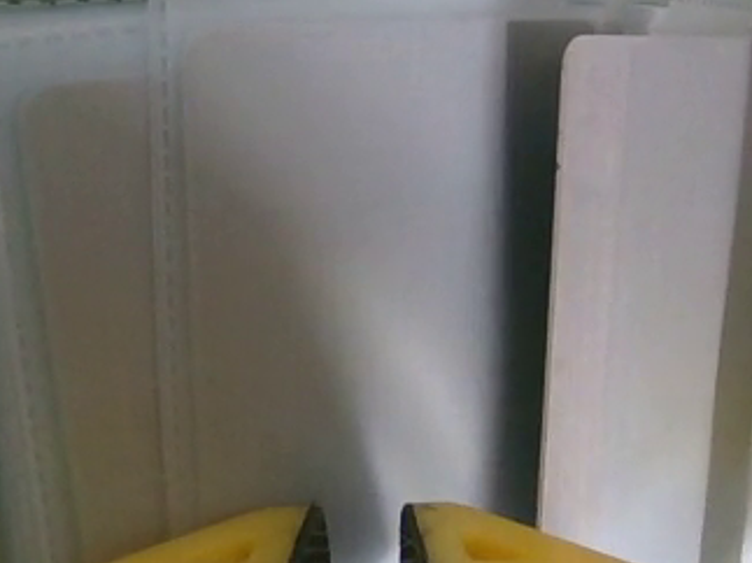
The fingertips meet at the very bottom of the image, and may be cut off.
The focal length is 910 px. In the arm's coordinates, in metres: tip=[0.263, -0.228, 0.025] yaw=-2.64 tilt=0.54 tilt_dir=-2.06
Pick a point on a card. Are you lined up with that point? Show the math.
Card: at (648, 280)
Where the gripper would land: (330, 514)
Offset right in the picture ≈ 0.038 m
Offset up in the picture ≈ 0.024 m
Picture right, in the arm's axes = (cos(yaw), sin(yaw)) = (cos(-2.64), sin(-2.64)) = (-0.877, -0.481)
Picture up, in the arm's axes = (-sin(yaw), cos(yaw)) = (0.481, -0.877)
Move = offset right × picture right + offset up × picture up = 0.038 × (-0.877, -0.481) + 0.024 × (0.481, -0.877) = (-0.022, -0.039) m
Target = tip + move = (0.263, -0.228) + (-0.022, -0.039) = (0.241, -0.267) m
Length of the move = √((-0.022)² + (-0.039)²) = 0.045 m
Lined up (within 0.02 m)? 0.045 ≥ 0.02, so no
